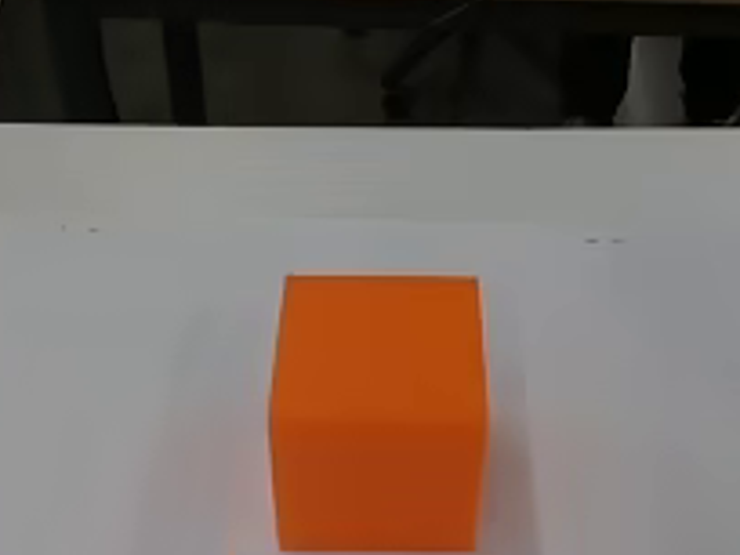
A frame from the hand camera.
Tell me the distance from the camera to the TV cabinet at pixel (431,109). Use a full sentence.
No TV cabinet in view, so I can't say.
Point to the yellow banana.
I'd need a view that shows the yellow banana, and this one doesn't.
